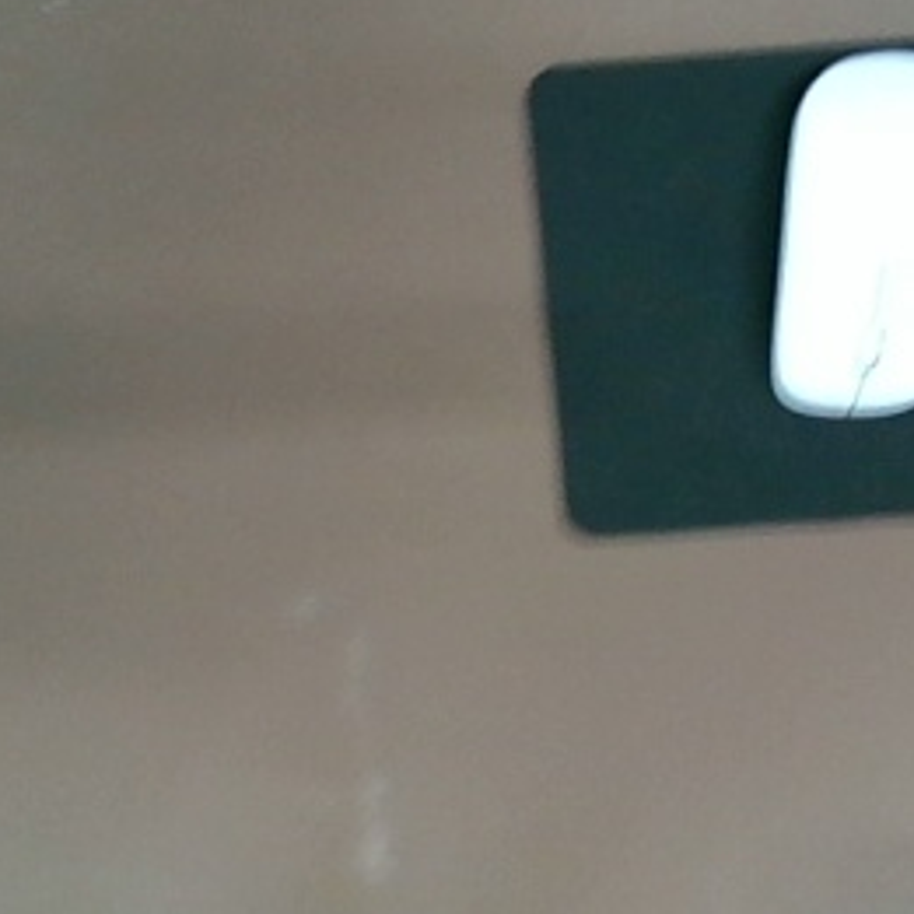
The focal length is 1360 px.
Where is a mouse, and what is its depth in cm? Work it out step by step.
Location: (884, 190)
Edges: (866, 418), (897, 52)
Apparent size = √((897 - 866)² + (418 - 52)²) = 367 px
True size ≈ 11.5 cm
Distance from the camera = focal length × true size / apparent size = 1360 × 11.5 / 367 = 42.6 cm
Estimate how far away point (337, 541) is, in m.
0.48
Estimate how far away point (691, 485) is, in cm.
46.8
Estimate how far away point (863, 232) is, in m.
0.41
